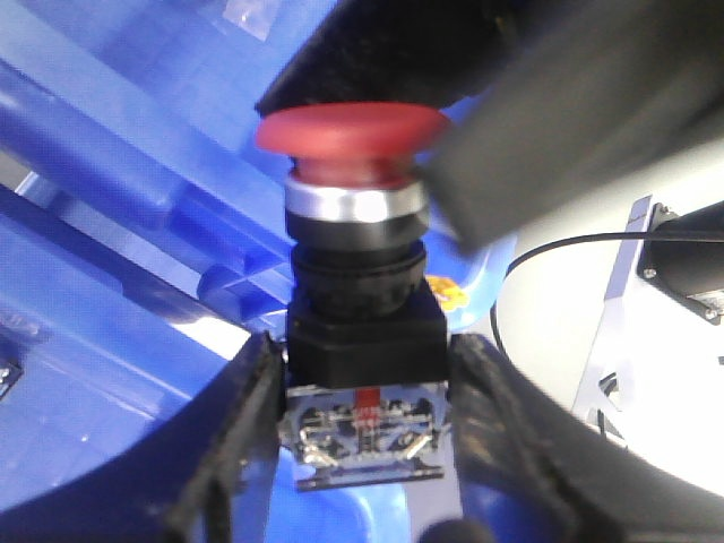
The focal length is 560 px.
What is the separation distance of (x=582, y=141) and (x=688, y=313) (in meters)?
0.486

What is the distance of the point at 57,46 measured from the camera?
0.472 feet

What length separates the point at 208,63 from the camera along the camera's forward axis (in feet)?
1.135

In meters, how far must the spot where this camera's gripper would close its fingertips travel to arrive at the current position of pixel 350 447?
0.009

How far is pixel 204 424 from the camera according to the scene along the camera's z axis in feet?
0.256

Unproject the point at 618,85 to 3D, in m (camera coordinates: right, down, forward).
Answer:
(0.040, -0.026, 0.089)

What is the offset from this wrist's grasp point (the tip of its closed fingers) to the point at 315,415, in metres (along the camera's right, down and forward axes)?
(-0.009, 0.001, -0.004)

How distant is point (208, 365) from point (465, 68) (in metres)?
0.101

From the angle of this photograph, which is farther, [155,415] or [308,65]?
[155,415]

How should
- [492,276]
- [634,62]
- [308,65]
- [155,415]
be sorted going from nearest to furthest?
[634,62] → [308,65] → [492,276] → [155,415]

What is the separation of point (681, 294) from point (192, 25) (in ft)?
1.416

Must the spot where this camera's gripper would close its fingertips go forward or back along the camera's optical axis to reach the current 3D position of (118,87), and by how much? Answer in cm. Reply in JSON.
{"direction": "forward", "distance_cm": 3.2}

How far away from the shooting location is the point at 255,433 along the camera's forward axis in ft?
0.288

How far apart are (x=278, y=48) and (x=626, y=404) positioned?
0.398m

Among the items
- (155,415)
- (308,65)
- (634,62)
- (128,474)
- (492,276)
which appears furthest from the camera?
(155,415)

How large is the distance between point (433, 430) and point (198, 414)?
0.055 m

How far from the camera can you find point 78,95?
0.144m

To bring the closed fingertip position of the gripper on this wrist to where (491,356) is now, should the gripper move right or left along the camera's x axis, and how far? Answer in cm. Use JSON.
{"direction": "right", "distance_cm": 2.4}

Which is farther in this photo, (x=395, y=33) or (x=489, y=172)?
(x=395, y=33)

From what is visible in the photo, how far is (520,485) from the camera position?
0.234 feet

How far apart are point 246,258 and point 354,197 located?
0.425 ft

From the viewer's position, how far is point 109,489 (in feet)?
0.203

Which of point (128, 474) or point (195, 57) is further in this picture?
point (195, 57)

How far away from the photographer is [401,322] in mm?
108

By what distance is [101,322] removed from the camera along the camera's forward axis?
0.139m

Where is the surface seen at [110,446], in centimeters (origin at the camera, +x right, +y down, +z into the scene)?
(-12.3, 9.6, 27.4)

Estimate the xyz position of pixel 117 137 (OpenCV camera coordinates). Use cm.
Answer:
(-6.9, -3.1, 15.8)
